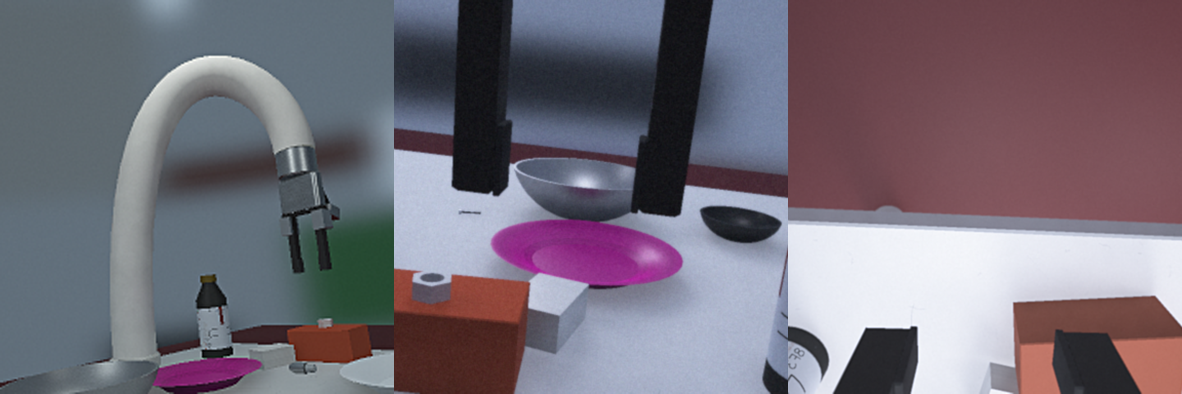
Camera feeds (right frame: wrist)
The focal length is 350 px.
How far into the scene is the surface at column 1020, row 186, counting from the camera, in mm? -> 857 mm
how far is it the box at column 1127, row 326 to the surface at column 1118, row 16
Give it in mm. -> 732 mm
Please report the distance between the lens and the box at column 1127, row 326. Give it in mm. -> 223 mm
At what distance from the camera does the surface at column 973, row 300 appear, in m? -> 0.254 m
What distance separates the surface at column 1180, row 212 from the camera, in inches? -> 34.8 in
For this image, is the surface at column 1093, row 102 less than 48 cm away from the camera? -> no
